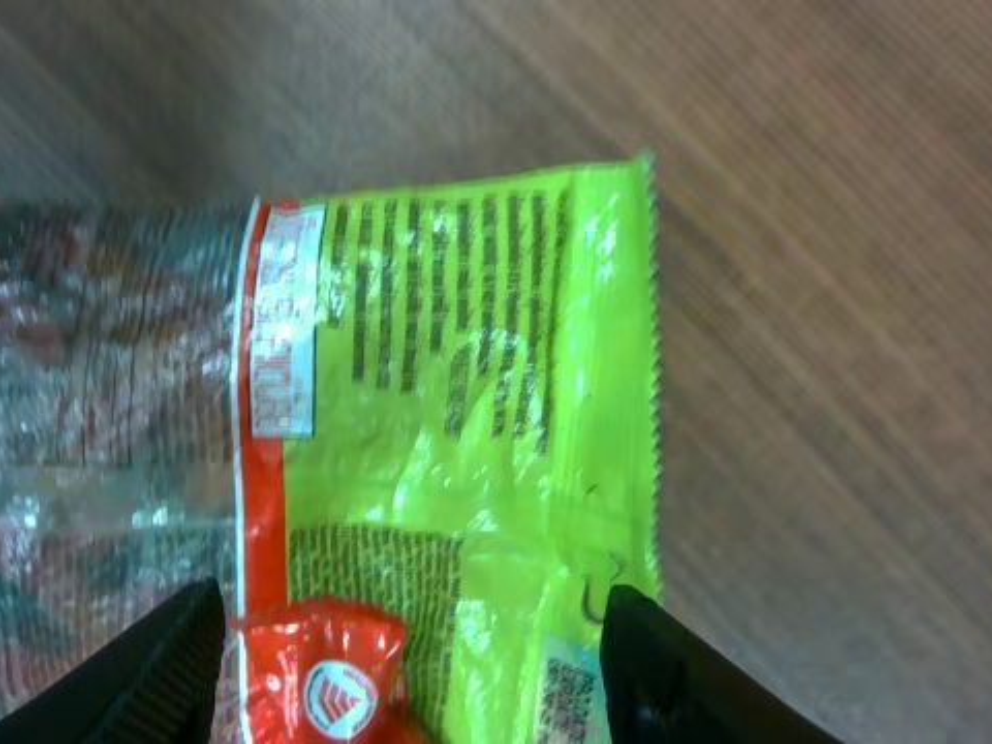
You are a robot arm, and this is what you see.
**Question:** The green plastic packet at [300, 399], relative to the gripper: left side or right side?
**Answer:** Left

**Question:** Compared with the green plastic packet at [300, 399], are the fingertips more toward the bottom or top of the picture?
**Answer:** Bottom

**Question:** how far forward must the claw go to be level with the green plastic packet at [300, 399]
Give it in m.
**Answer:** 0.042 metres

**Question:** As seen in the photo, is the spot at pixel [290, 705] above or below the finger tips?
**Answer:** Below

